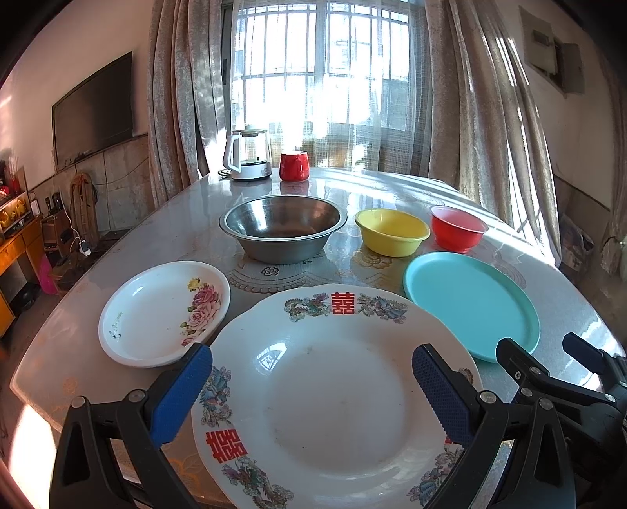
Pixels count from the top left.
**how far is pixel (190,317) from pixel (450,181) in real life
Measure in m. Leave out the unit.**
1.228

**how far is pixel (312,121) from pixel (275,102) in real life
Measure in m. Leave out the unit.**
0.221

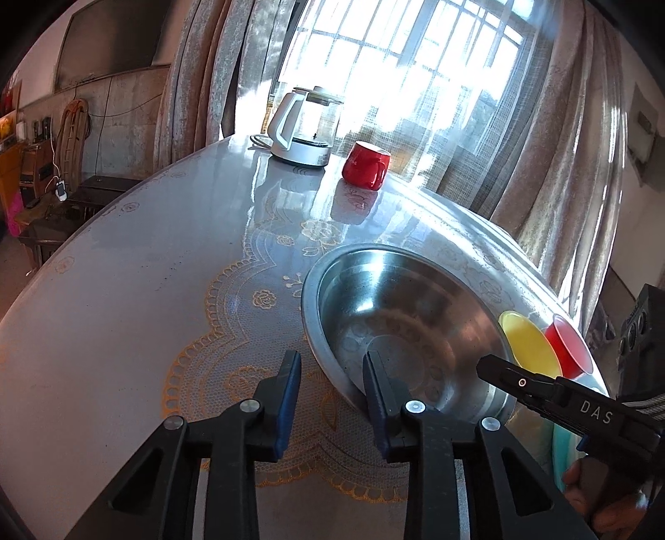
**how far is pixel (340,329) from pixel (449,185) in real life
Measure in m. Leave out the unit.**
1.041

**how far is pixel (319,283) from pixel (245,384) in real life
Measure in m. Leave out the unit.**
0.081

